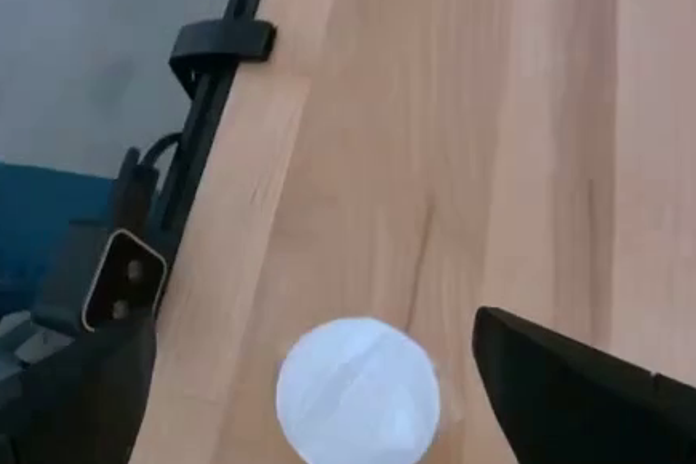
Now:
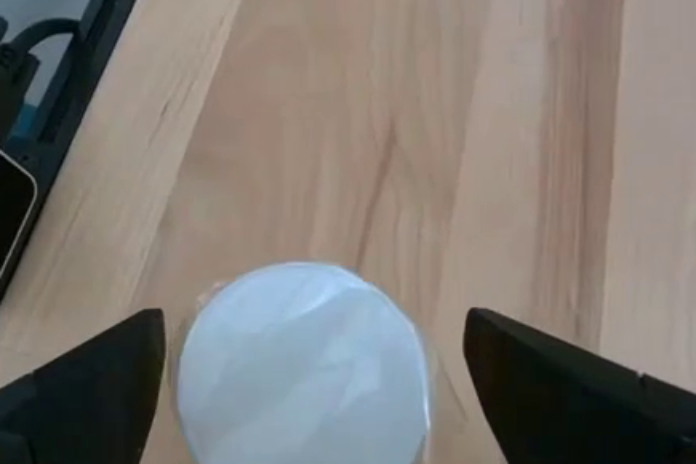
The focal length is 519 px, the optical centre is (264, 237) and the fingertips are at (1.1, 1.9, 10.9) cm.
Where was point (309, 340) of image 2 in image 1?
[359, 377]
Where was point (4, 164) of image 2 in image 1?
[147, 254]
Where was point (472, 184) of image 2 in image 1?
[499, 237]
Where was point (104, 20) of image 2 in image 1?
[200, 129]
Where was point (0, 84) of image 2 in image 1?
[138, 195]
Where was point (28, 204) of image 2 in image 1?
[160, 279]
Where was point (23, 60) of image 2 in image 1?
[149, 174]
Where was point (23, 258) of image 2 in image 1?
[158, 319]
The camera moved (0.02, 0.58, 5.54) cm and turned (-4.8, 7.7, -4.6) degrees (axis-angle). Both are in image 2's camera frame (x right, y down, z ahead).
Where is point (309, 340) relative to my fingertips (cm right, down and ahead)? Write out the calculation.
In image 1: (359, 377)
Lens distortion: too large to triangulate
Estimated depth ≈ 9.1 cm
Right of the camera = (x − centre x) × depth / focal length = (309 − 264) × 9.1 / 519 = 0.8 cm
Down from the camera = (y − centre y) × depth / focal length = (340 − 237) × 9.1 / 519 = 1.8 cm
Offset = (right, down, depth) − fingertips = (0.8, 1.8, 9.1) − (1.1, 1.9, 10.9) = (-0.3, -0.1, -1.8) cm
Between the fingers? yes
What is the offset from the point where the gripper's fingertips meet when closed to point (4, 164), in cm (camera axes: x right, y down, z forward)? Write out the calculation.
In image 1: (147, 254)
Lens distortion: small
With the camera's turn undone = (147, 254) rotated by (4.8, -7.7, 4.6) degrees = (71, 198)
Disparity in x = 71 − 4 = 67 px
Pixels from centre = 71 − 264 = -193 px
Depth = (focal length × move right − pixels from centre × move ahead) / disparity = (519 × 0.02 − (-193) × 5.54) / 67 = (10.38 − (-1069.22)) / 67 = 1079.6 / 67 = 16.1 cm
Right of the camera = (x − centre x) × depth / focal length = (4 − 264) × 16.1 / 519 = -8.1 cm
Down from the camera = (y − centre y) × depth / focal length = (164 − 237) × 16.1 / 519 = -2.3 cm
Offset = (right, down, depth) − fingertips = (-8.1, -2.3, 16.1) − (1.1, 1.9, 10.9) = (-9.2, -4.2, 5.2) cm
Between the fingers? no
